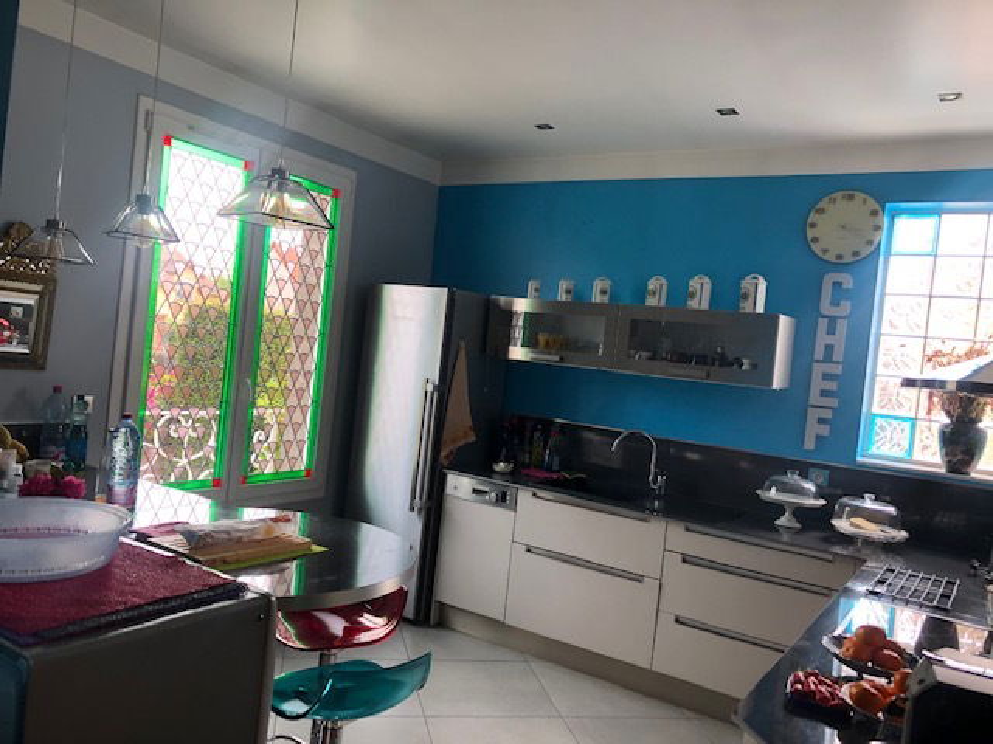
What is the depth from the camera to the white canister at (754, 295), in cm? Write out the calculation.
Opposite edges: (752, 273), (752, 312)
Real size across the view ≈ 19.0 cm
Size in pixels = 312 − 273 = 39 px
Focal length ≈ 800 px
Distance = focal length × real size / size in pixels = 800 × 19.0 / 39 = 389.7 cm
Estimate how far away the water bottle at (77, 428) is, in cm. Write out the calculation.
Opposite edges: (81, 394), (73, 471)
Real size across the view ≈ 31.0 cm
Size in pixels = √((81 − 73)² + (471 − 394)²) = 77 px
Distance = focal length × real size / size in pixels = 800 × 31.0 / 77 = 322.1 cm
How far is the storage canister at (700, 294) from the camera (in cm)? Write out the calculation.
Opposite edges: (699, 274), (699, 309)
Real size across the view ≈ 17.8 cm
Size in pixels = 309 − 274 = 35 px
Distance = focal length × real size / size in pixels = 800 × 17.8 / 35 = 406.9 cm
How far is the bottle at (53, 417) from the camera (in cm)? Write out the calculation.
Opposite edges: (58, 384), (49, 459)
Real size across the view ≈ 29.7 cm
Size in pixels = √((58 − 49)² + (459 − 384)²) = 76 px
Distance = focal length × real size / size in pixels = 800 × 29.7 / 76 = 312.6 cm
